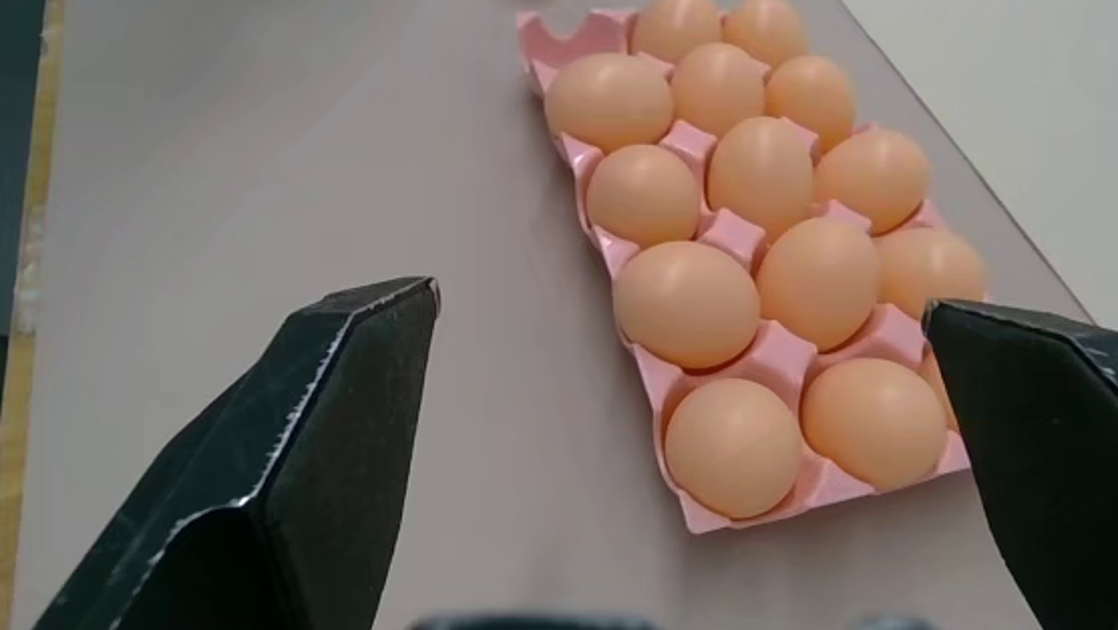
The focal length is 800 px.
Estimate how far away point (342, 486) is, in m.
0.068
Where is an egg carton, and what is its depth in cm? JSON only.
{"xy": [779, 359], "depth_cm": 24.1}
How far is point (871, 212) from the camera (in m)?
0.296
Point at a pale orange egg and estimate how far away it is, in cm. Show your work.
Location: (610, 101)
Edge pixels: (545, 102), (672, 102)
Size in the image = 672 - 545 = 127 px
Real size ~ 4.8 cm
Depth = focal length * real size / size in the image = 800 * 4.8 / 127 = 30.2 cm
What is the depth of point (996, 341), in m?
0.086
